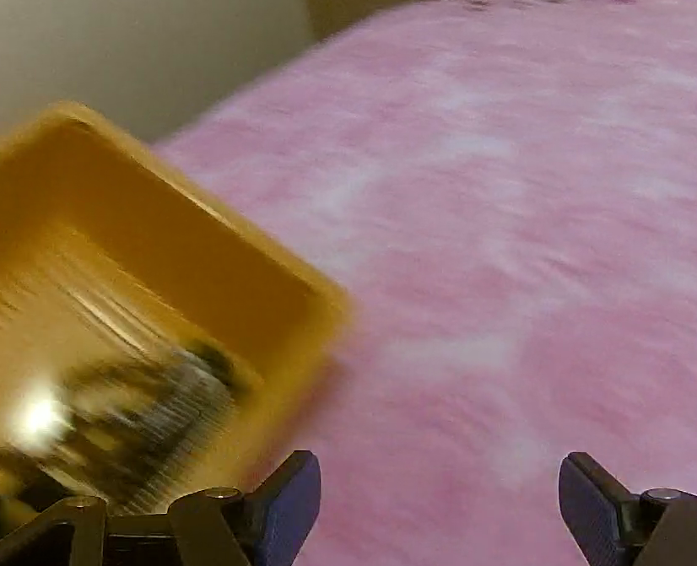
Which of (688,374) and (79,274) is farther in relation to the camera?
(79,274)

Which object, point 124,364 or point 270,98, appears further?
point 270,98

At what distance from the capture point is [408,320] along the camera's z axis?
0.352 meters

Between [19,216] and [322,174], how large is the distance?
0.941ft

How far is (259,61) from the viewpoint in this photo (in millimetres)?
2117

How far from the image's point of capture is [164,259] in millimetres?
333

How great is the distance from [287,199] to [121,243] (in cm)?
19.7

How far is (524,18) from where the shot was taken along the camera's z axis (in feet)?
3.090

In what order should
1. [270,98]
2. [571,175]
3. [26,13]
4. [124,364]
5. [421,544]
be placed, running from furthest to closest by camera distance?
[26,13], [270,98], [571,175], [124,364], [421,544]

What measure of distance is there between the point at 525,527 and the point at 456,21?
0.930 metres

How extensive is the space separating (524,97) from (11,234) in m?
0.522

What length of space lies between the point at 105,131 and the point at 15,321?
112 millimetres

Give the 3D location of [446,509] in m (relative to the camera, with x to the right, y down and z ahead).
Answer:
(0.037, 0.090, 0.236)

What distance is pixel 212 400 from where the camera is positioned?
0.964ft

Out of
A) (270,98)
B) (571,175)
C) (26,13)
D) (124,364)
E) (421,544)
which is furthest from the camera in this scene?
(26,13)

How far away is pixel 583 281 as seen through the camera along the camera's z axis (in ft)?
1.164

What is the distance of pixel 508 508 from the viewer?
230 mm

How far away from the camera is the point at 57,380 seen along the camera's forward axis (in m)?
0.290

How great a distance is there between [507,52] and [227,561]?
82.0cm

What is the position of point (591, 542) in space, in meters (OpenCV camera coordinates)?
(0.041, 0.045, 0.097)

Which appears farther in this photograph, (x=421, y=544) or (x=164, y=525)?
(x=421, y=544)

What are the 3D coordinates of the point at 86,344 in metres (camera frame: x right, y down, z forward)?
(-0.137, 0.030, 0.308)

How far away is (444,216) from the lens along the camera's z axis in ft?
1.479
